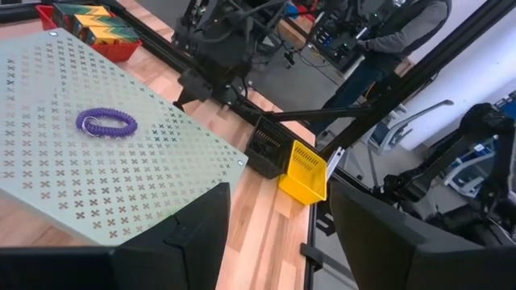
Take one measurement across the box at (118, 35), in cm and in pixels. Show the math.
Physical size ≈ 9.7 cm
Endpoints: (87, 35), (137, 35)
Apparent size = 137 − 87 = 50 px
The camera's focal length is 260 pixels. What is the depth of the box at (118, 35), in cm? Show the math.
Distance from the camera = focal length × physical size ÷ apparent size = 260 × 9.7 ÷ 50 = 50.4 cm
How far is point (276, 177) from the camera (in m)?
0.646
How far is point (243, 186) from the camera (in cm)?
56.2
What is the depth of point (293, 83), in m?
3.494
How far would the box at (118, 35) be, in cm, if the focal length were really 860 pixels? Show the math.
Distance from the camera = focal length × physical size ÷ apparent size = 860 × 9.7 ÷ 50 = 166.8 cm
